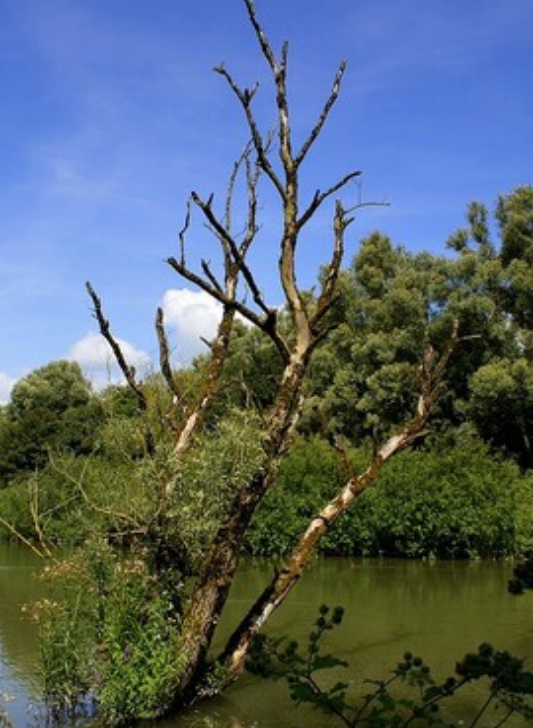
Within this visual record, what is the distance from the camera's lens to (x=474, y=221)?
29.8 metres

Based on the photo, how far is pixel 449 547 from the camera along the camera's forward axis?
2189 centimetres

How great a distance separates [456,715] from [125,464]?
3.75 m

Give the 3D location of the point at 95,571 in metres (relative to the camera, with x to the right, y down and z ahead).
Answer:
(-1.45, 1.76, 8.17)

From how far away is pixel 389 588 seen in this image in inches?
682

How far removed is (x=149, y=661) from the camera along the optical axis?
7973 millimetres

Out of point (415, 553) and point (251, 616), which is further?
point (415, 553)

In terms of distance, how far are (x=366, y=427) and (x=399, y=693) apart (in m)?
20.7

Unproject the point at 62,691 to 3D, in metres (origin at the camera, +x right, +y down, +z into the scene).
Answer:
(-1.79, 2.87, 8.39)

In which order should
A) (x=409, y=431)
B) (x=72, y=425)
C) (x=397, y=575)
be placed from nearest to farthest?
(x=409, y=431) → (x=397, y=575) → (x=72, y=425)

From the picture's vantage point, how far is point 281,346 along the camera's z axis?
8642 mm

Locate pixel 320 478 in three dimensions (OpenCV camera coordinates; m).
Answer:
(1.26, 2.67, 22.61)

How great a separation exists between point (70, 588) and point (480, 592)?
10038 mm

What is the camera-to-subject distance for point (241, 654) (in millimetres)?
9433

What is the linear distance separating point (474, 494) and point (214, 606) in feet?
45.8

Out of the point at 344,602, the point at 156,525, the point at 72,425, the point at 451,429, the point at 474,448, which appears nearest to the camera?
the point at 156,525

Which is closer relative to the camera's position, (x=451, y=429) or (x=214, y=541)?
(x=214, y=541)

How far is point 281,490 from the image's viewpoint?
2260cm

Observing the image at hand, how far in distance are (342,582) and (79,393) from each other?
21.8m

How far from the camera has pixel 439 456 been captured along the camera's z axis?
22525 millimetres

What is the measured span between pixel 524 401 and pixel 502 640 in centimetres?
1544

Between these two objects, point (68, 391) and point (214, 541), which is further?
point (68, 391)

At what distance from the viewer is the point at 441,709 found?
8764mm
